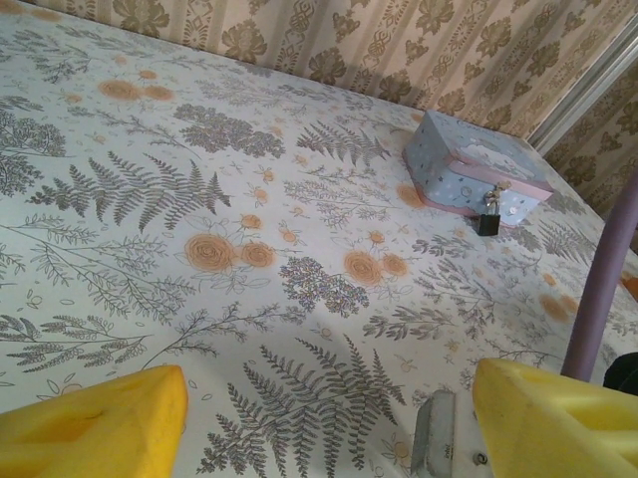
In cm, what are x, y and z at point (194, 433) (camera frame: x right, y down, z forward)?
(-7.6, 11.5, 22.9)

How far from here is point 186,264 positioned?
30.6 centimetres

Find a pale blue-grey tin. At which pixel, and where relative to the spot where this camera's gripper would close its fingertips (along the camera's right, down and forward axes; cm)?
[469, 169], offset (17.8, -12.0, 38.0)

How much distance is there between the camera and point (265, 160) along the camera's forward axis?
1.445 feet

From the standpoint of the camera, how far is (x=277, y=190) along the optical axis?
413 millimetres

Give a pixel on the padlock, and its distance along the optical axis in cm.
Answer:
(488, 222), 51.1 cm

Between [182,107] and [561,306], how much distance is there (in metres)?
0.518

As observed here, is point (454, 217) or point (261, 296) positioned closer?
point (261, 296)

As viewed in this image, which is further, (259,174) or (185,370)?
(259,174)

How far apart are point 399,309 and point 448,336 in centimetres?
5.3

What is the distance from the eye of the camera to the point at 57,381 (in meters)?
0.219

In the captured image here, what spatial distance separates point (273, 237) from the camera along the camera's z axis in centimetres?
36.4

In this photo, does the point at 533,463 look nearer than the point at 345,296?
Yes

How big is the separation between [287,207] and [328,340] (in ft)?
0.493

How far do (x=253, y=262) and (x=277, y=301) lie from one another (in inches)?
1.64

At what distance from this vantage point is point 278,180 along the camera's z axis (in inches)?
16.73

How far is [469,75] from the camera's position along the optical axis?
2.412ft

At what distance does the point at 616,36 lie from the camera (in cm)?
76.0

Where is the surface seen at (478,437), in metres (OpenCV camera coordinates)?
(0.068, 0.087, 0.169)
